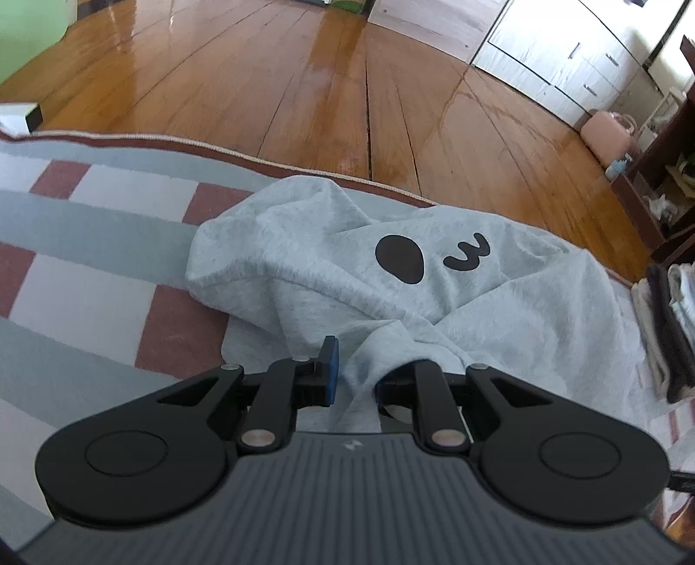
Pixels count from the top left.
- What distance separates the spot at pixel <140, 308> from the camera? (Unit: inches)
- 8.5 inches
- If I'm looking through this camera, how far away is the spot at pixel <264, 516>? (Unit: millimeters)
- 44 millimeters
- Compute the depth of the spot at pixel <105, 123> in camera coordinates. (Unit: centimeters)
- 30.6 centimeters
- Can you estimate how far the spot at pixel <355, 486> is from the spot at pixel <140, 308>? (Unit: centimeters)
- 23.6 centimeters
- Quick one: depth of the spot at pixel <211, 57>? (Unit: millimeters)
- 467 millimeters
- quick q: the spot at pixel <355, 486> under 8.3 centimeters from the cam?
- Yes
